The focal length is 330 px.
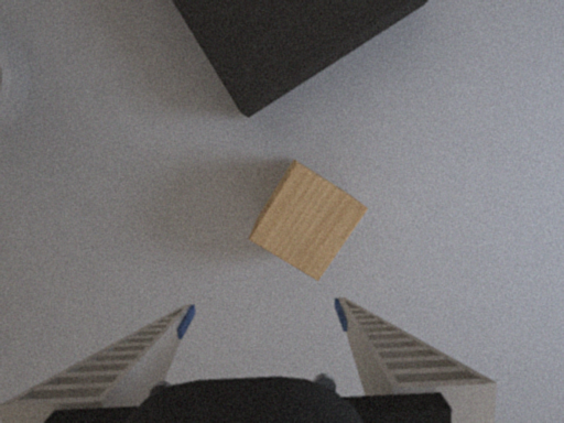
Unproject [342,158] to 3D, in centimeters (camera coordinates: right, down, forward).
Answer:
(4.5, -4.0, 24.3)

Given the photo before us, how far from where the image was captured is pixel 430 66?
230 mm

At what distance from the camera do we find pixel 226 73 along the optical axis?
0.628 feet

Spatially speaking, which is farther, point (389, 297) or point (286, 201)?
point (389, 297)

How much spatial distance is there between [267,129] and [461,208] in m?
0.158

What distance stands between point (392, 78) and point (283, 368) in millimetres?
244

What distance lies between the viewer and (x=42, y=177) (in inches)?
9.83

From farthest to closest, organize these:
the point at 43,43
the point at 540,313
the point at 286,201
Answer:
the point at 540,313 → the point at 43,43 → the point at 286,201

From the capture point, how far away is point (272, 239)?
19.3 centimetres

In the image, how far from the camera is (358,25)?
0.185 m

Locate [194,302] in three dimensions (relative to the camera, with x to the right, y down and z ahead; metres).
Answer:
(-0.071, 0.074, 0.267)

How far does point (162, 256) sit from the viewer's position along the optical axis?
0.854ft

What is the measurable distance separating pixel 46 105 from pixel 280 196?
0.191 metres

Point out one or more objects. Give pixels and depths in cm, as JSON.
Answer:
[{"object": "block", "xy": [306, 220], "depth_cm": 19.1}]

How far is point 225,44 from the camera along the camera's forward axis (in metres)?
0.188

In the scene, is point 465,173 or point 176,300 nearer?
point 465,173

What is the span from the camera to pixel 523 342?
10.61 inches

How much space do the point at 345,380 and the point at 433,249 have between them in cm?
13.3
